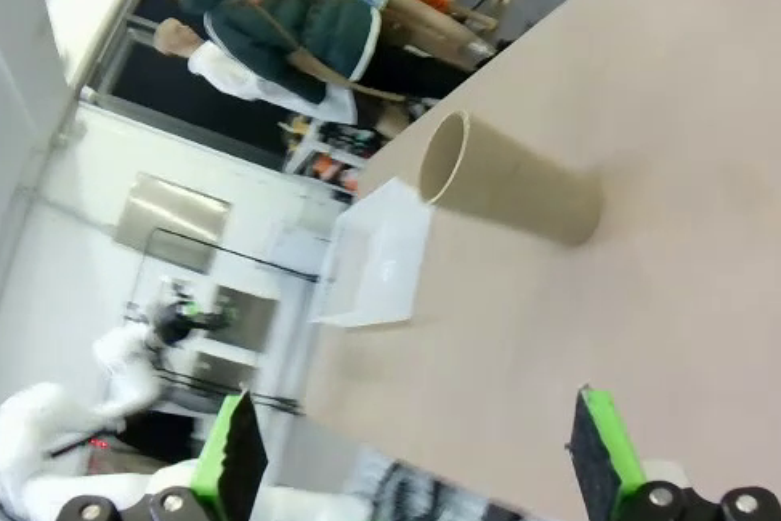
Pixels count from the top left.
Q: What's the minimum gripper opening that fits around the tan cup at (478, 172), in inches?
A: 2.7 inches
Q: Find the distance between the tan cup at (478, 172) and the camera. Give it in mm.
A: 465 millimetres
